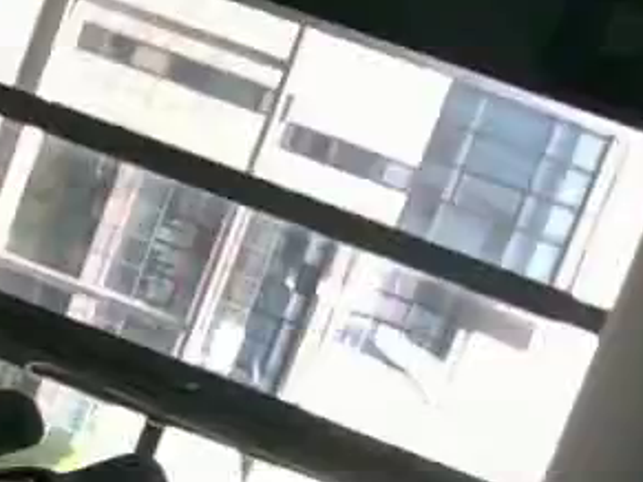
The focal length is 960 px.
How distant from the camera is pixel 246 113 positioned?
9.598 ft

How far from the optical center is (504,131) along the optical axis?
2989 mm

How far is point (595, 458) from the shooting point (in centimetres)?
268.7

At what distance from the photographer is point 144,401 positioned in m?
2.930

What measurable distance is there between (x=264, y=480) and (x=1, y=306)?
985 millimetres

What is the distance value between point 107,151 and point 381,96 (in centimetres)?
83.5

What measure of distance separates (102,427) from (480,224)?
4.288 feet

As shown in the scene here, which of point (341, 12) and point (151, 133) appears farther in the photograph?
point (151, 133)

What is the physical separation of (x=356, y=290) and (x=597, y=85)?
8.412 feet

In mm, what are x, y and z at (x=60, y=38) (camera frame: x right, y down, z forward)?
(-802, -625, 2869)

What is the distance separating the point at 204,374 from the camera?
293.9cm

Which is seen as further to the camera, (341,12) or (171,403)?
(171,403)

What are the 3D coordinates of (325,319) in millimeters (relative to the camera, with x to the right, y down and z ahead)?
(1, 240, 2979)

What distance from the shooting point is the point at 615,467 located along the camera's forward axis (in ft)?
8.807

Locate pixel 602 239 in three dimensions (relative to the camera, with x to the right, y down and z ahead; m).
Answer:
(0.792, 0.000, 3.008)

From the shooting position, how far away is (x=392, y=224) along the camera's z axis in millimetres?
2977

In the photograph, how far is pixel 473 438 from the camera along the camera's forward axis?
3.015 metres

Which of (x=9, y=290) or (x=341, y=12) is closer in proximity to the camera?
(x=341, y=12)

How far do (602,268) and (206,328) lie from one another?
117.5cm

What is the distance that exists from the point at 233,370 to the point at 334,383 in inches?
12.26

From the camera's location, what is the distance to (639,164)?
2.997 metres
